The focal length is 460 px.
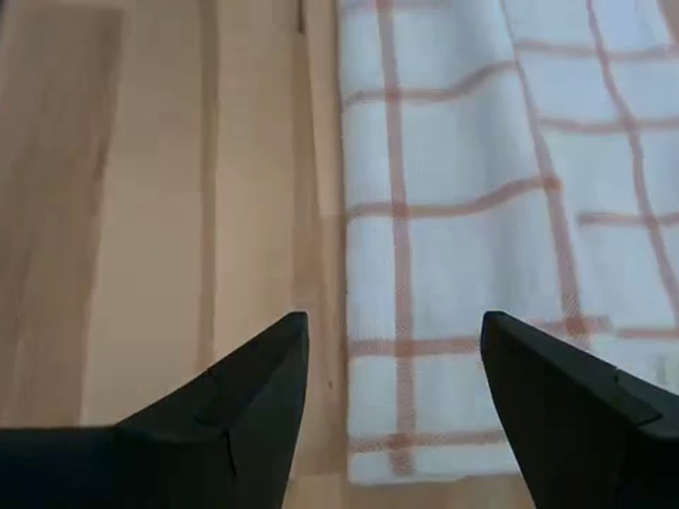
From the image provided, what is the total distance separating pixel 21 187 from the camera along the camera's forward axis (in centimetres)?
18.5

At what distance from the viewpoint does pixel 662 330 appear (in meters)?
0.205

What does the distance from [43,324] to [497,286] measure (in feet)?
0.573

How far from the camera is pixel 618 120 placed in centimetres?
24.8

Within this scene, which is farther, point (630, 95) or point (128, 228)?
point (630, 95)

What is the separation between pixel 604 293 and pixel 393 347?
0.106 m

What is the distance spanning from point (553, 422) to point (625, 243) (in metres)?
0.183

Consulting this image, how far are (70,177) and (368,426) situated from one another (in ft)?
0.507

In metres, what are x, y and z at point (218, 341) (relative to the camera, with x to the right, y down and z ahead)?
(-0.046, 0.033, 0.176)

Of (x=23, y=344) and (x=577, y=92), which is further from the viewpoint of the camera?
(x=577, y=92)

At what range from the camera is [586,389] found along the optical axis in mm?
66

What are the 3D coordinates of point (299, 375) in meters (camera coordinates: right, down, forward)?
(-0.008, 0.024, 0.091)

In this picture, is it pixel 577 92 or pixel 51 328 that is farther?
pixel 577 92

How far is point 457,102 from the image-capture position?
0.757 ft

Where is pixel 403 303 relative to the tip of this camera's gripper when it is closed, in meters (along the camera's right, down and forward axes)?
(0.011, 0.001, 0.082)

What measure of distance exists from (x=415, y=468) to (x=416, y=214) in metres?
0.105

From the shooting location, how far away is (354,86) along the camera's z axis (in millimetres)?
229

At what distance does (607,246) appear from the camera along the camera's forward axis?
21.7cm

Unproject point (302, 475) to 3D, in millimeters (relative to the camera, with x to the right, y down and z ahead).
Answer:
(-13, 79, 163)

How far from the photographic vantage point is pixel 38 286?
0.567 ft

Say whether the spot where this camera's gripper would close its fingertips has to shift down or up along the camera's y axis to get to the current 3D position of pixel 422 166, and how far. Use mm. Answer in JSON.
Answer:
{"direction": "up", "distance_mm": 61}

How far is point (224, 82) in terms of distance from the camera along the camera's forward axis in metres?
0.219

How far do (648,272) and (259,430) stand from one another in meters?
0.220

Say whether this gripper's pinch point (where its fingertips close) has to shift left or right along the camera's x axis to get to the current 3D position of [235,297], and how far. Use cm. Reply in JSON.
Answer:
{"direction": "left", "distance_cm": 5.6}

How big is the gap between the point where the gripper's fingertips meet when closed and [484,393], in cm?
8.6
